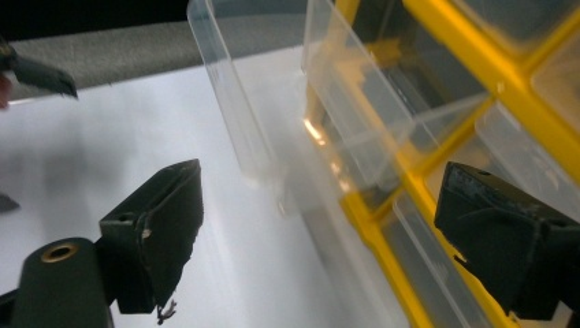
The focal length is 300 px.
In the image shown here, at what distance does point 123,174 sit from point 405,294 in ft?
1.004

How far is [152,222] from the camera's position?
0.217 feet

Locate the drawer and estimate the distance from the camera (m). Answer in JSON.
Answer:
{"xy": [233, 103], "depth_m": 0.135}

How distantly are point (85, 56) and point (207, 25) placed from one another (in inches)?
56.14

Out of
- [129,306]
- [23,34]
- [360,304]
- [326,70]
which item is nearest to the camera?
[129,306]

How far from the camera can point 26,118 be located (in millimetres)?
341

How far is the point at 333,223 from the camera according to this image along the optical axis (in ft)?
1.026

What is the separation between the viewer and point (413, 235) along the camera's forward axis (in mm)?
215

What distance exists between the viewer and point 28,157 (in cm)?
31.7

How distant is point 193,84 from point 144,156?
0.118m

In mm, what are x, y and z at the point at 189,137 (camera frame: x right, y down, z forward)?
(-118, -31, 349)

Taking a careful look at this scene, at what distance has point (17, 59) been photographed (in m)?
0.219

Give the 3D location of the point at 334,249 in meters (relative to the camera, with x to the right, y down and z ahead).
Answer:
(0.045, 0.087, 0.300)

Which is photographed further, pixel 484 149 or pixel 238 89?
pixel 484 149

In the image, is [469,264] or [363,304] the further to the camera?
[363,304]

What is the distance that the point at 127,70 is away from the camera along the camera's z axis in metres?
1.241

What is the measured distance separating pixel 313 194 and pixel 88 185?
0.863 ft

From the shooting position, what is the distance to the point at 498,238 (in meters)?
0.072
